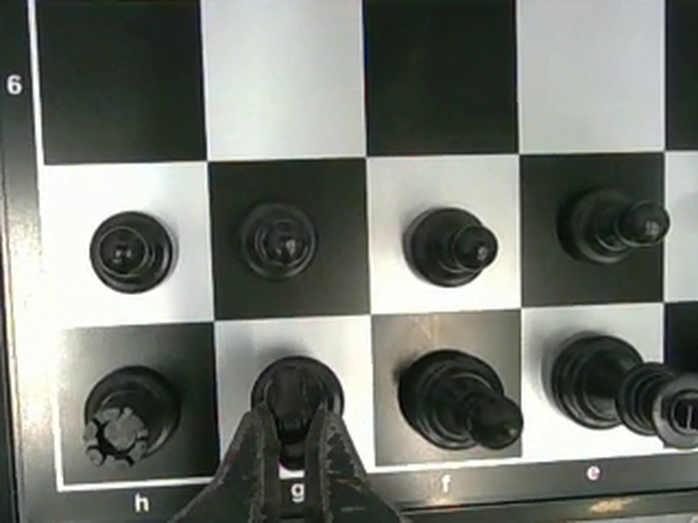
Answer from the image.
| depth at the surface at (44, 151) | 16.4 cm. |
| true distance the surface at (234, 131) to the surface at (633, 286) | 8.9 cm. |
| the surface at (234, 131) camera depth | 16.9 cm. |
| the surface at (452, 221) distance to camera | 17.0 cm. |
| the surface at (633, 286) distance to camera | 18.2 cm. |
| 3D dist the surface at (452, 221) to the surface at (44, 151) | 8.0 cm. |
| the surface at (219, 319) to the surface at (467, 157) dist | 6.0 cm. |
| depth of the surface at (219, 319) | 16.9 cm. |
